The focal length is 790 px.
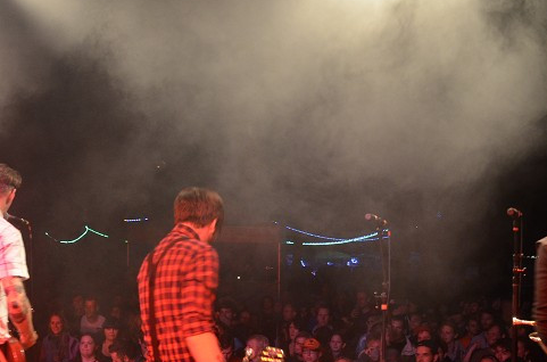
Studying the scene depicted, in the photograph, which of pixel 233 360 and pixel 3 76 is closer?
pixel 233 360

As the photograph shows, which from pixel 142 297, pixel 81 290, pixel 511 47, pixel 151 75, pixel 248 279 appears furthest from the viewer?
pixel 248 279

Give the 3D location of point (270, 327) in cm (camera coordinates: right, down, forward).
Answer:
(-5, 198, 1068)

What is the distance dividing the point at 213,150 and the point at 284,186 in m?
1.87

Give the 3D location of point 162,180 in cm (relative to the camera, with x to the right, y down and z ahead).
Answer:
(-166, -1, 1171)

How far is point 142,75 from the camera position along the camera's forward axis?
29.8ft

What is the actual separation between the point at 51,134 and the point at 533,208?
25.2ft

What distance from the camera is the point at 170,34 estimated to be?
8226 mm

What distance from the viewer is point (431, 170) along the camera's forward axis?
9783 millimetres

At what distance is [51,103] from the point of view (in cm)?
949

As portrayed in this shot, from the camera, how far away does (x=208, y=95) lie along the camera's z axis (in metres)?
9.21

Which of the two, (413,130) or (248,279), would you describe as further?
(248,279)

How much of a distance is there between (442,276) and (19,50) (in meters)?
9.01

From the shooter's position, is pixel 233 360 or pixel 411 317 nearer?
pixel 233 360

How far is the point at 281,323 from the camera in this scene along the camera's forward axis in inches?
383

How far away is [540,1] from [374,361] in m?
3.35

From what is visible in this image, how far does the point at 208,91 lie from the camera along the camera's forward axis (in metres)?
9.06

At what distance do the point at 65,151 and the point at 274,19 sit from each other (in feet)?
13.2

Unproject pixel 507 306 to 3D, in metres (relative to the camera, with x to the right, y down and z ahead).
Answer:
(2.73, 1.50, 9.72)

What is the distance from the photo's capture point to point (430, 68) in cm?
781

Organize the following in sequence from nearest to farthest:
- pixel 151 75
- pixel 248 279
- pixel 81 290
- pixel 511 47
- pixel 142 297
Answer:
1. pixel 142 297
2. pixel 511 47
3. pixel 151 75
4. pixel 81 290
5. pixel 248 279

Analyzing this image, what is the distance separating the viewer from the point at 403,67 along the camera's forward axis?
800cm

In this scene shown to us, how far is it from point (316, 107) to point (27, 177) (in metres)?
3.99
